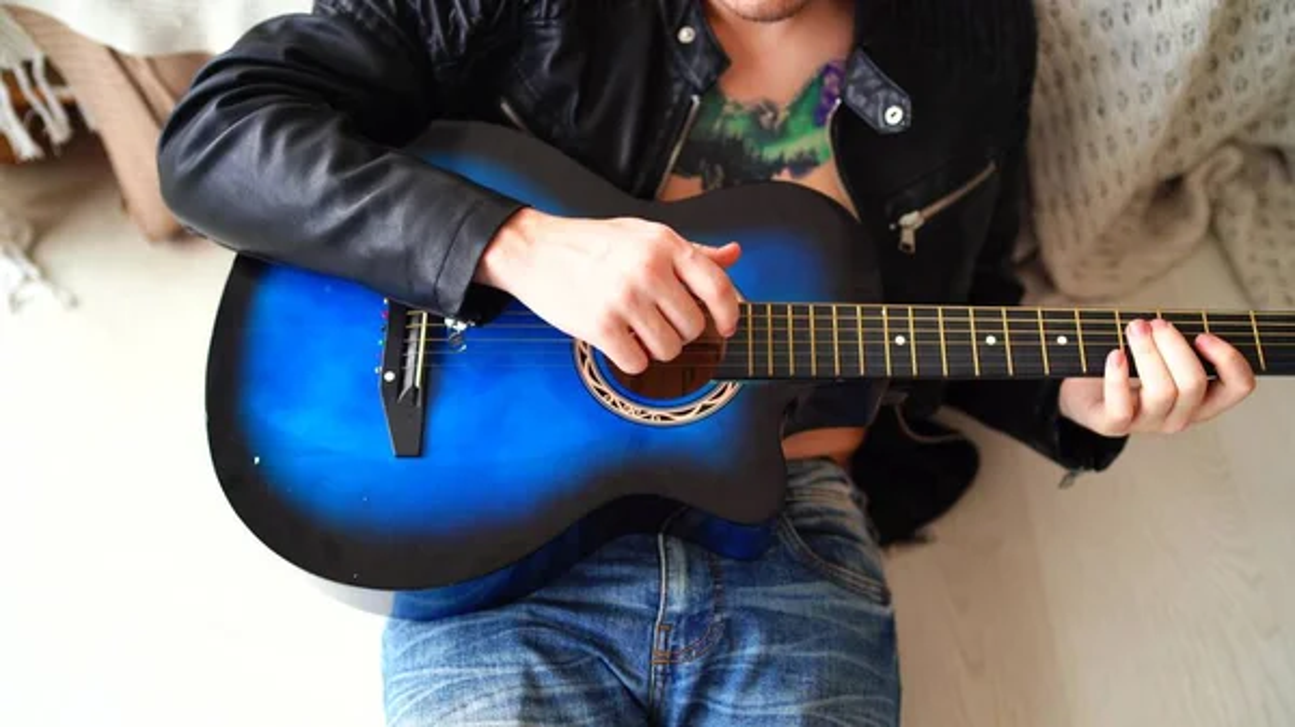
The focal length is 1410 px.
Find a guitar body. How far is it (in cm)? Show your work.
Location: (499, 404)
Edges: (221, 475), (875, 294)
Apparent span = √((875 − 221)² + (475 − 294)²) = 679 px
Actual span ≈ 47.4 cm
Depth = focal length × actual span / apparent span = 1410 × 47.4 / 679 = 98.4 cm
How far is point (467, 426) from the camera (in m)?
0.986
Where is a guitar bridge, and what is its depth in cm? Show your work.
Location: (406, 376)
Edges: (404, 456), (409, 307)
Apparent span = √((409 − 404)² + (456 − 307)²) = 149 px
Actual span ≈ 10.4 cm
Depth = focal length × actual span / apparent span = 1410 × 10.4 / 149 = 98.4 cm
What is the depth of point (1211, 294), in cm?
141.4
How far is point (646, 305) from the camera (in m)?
0.926
